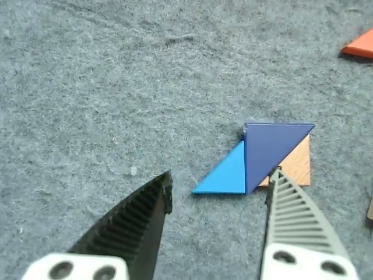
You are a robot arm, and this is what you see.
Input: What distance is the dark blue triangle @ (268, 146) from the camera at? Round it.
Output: approx. 0.17 meters
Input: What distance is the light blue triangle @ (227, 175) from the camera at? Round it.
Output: approx. 0.17 meters
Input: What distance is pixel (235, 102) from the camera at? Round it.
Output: approx. 0.18 meters
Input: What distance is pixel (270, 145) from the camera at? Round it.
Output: approx. 0.17 meters
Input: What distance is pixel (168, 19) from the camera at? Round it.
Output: approx. 0.19 meters
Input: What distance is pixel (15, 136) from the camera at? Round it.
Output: approx. 0.18 meters
